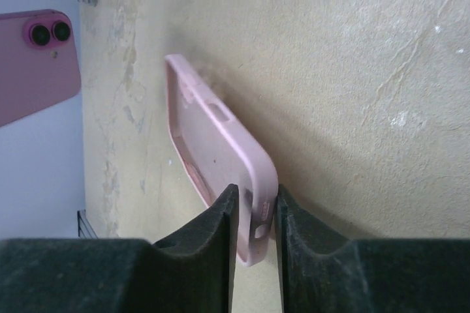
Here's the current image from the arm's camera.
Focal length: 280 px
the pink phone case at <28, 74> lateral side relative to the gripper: left
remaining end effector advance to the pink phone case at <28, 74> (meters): 0.10
